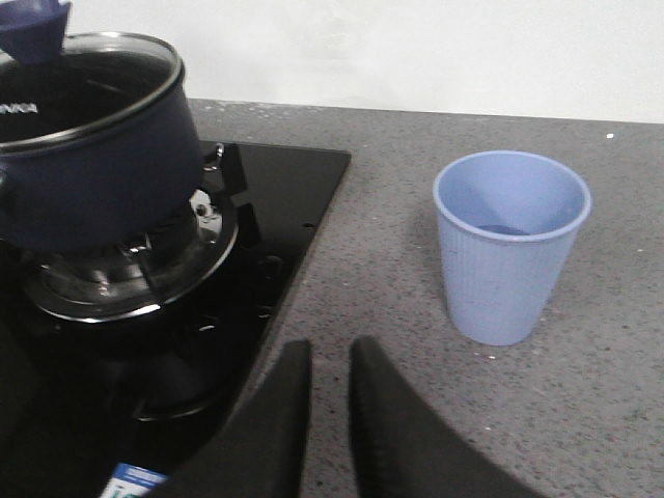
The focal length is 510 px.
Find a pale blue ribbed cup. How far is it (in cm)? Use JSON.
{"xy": [515, 208], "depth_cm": 32.3}
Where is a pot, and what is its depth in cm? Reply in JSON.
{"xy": [102, 156], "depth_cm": 30.4}
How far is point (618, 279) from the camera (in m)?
0.370
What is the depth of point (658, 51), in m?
0.481
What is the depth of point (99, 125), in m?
0.295
